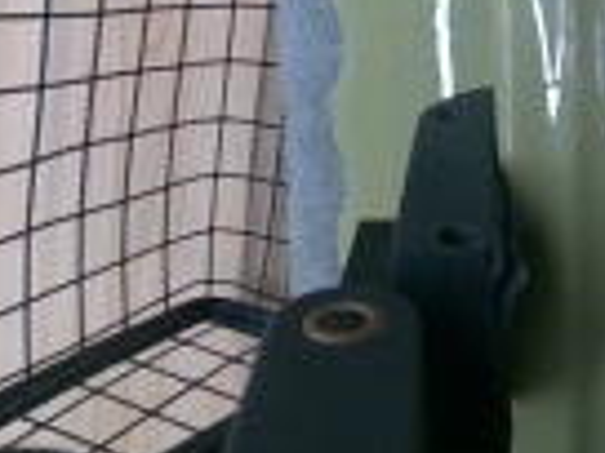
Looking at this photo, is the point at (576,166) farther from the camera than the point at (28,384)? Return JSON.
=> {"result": false}
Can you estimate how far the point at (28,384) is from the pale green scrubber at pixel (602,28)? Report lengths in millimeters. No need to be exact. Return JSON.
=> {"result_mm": 147}
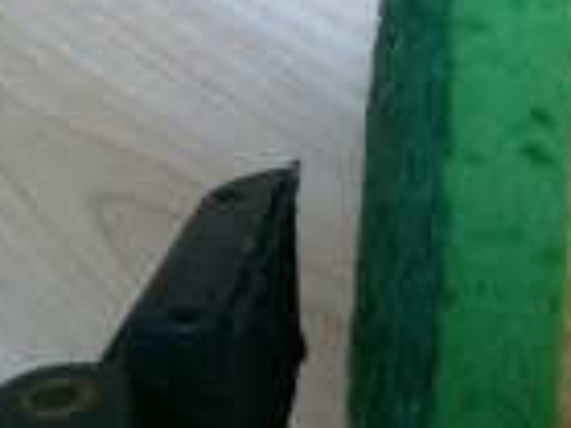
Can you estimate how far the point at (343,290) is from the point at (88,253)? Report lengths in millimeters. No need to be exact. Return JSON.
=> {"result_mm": 51}
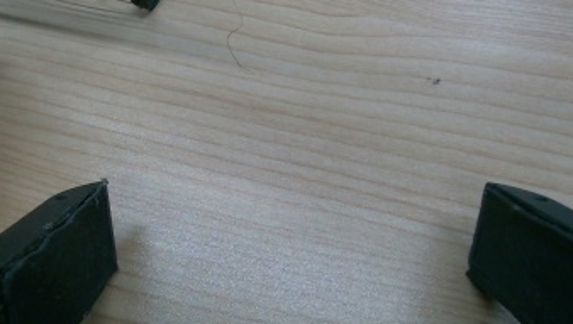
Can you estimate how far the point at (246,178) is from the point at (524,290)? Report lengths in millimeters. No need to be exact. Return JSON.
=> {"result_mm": 70}
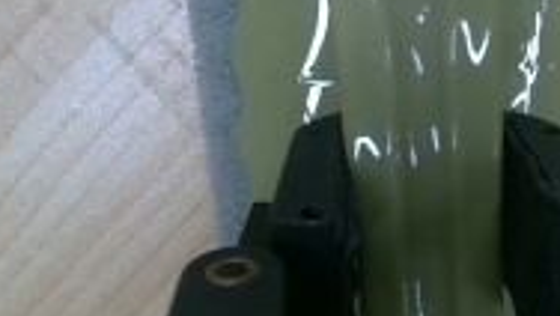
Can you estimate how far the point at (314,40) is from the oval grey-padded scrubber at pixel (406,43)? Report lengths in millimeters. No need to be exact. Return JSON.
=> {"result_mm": 18}
